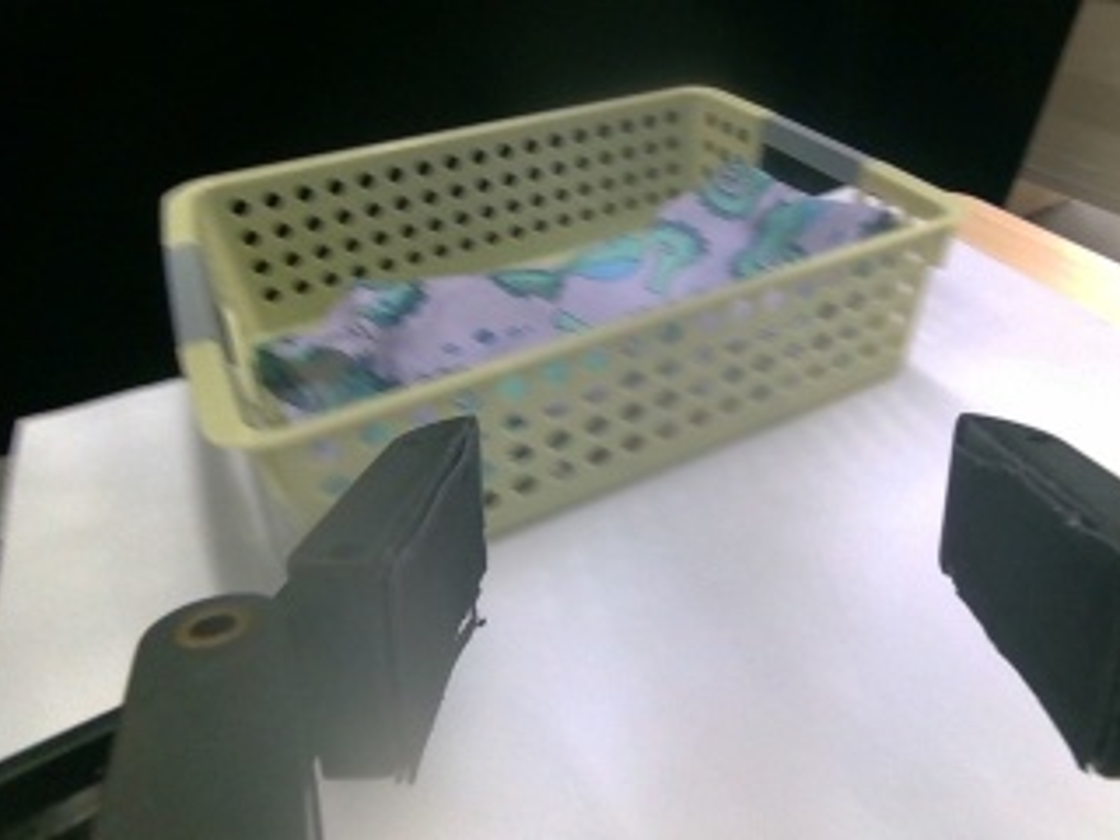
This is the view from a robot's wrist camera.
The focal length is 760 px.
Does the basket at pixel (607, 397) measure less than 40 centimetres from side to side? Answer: yep
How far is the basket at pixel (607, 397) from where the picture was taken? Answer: 27.1 centimetres
